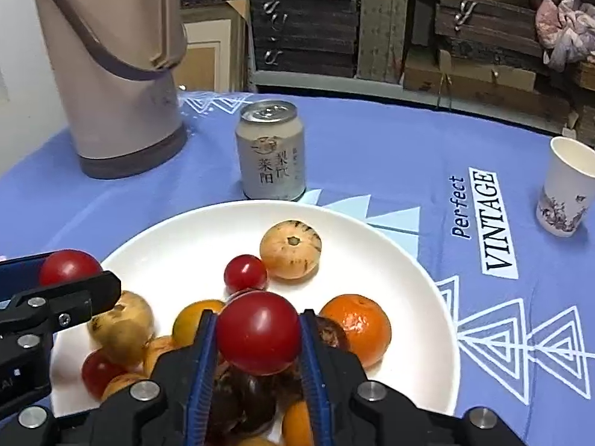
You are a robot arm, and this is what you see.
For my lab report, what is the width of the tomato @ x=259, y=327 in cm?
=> 2.5 cm
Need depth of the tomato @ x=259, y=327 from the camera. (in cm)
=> 10.5 cm
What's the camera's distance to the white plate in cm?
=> 29.4 cm
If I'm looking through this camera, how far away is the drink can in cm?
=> 31.7 cm
